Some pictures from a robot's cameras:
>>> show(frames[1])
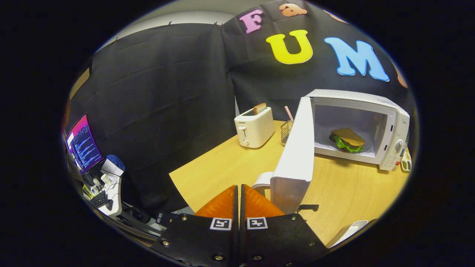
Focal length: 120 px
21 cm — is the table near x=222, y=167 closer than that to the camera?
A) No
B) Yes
A
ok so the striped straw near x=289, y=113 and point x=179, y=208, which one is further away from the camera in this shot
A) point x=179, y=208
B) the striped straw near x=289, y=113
A
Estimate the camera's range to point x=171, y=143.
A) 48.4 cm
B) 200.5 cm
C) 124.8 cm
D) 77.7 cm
D
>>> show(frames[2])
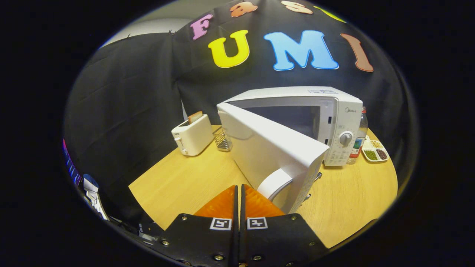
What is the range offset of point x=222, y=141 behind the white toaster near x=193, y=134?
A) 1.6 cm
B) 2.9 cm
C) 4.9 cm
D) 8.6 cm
D
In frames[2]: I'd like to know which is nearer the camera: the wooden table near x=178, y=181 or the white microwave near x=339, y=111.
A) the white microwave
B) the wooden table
A
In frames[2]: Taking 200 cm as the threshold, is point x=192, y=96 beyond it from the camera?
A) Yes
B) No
B
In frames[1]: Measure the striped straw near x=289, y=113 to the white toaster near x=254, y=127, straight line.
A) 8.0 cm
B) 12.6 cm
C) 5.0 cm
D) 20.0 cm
D
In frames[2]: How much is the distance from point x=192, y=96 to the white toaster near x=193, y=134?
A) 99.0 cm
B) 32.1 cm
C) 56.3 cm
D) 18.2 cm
C
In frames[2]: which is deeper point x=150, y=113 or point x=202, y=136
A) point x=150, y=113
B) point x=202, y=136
A
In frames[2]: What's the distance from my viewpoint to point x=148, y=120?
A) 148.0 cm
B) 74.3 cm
B
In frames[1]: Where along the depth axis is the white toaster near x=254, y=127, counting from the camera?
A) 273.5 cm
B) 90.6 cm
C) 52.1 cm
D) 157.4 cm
C
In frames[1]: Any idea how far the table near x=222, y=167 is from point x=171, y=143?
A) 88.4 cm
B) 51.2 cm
B
